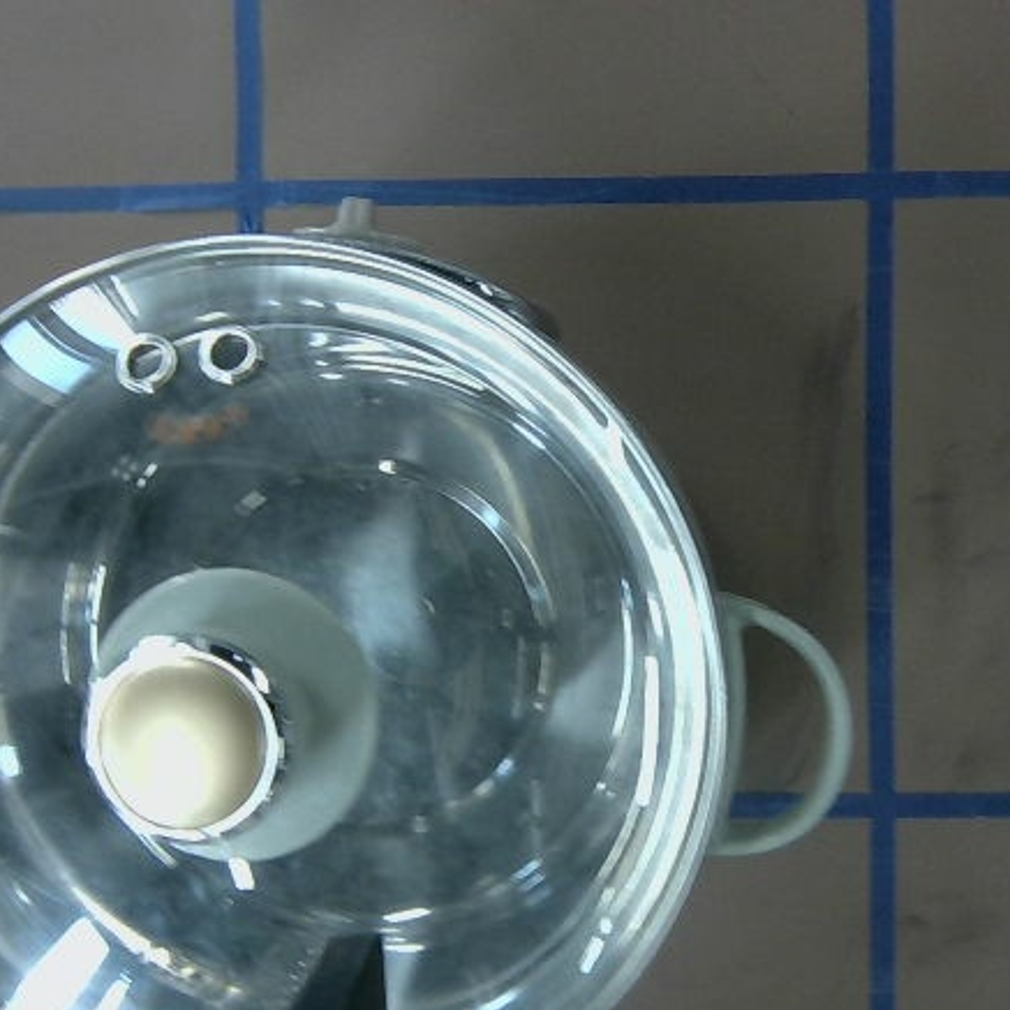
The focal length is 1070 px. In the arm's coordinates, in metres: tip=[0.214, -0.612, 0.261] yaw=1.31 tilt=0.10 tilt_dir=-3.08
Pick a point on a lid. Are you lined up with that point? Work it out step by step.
Lid: at (225, 696)
Going straight down, the gripper lands at: (688, 783)
Error right in the picture ~ -0.104 m
Error up in the picture ~ 0.028 m
Picture right, in the arm's axes = (cos(yaw), sin(yaw)) = (cos(1.31), sin(1.31)) = (0.258, 0.966)
Picture up, in the arm's axes = (-sin(yaw), cos(yaw)) = (-0.966, 0.258)
Move = error right * picture right + error up * picture up = -0.104 * (0.258, 0.966) + 0.028 * (-0.966, 0.258) = (-0.054, -0.093) m
Goal = tip + move = (0.214, -0.612) + (-0.054, -0.093) = (0.160, -0.705) m
Distance to move = sqrt((-0.054)**2 + (-0.093)**2) = 0.108 m
Lined up (within 0.02 m)? 0.108 >= 0.02, so no
